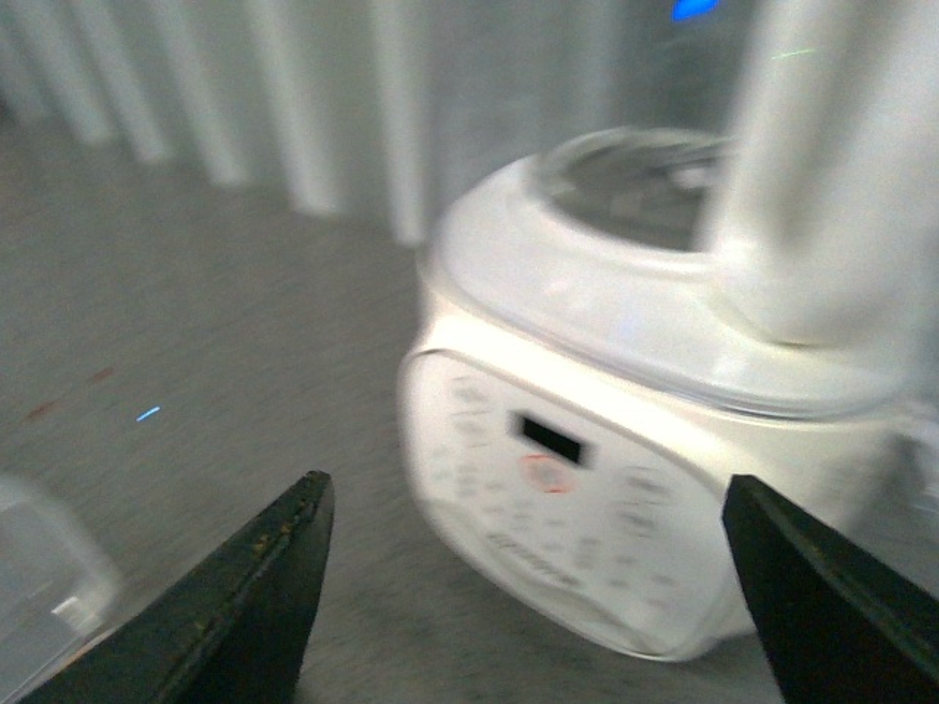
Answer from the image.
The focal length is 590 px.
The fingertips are 20.2 centimeters off the table.
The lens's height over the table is 28.5 centimeters.
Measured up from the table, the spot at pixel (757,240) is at 18.2 centimeters.
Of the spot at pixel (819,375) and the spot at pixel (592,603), the spot at pixel (592,603) is lower.
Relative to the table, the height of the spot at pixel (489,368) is 14.2 centimeters.
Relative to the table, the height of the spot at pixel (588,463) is 11.6 centimeters.
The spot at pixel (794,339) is 17.3 centimeters above the table.
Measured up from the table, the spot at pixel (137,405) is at 0.0 centimeters.
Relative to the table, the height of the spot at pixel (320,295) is 0.0 centimeters.
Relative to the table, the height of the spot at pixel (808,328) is 17.4 centimeters.
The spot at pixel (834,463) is 15.1 centimeters above the table.
